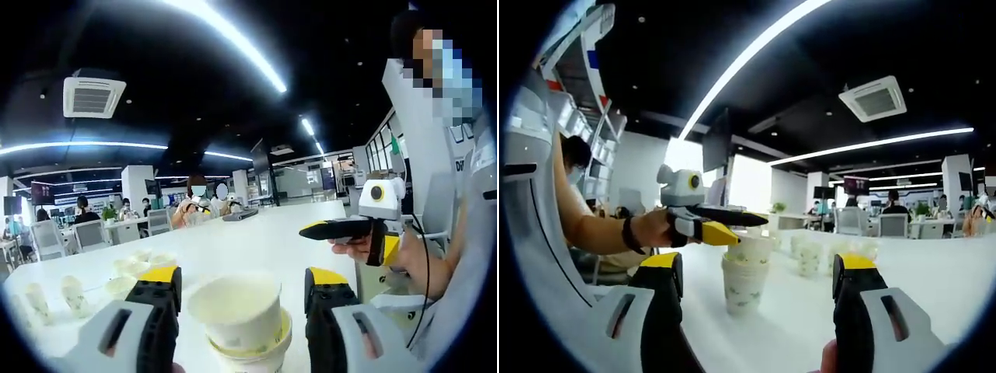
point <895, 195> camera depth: 5 feet
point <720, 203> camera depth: 4 feet
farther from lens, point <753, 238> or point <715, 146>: point <715, 146>
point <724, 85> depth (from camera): 7 feet
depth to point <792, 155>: 18 feet
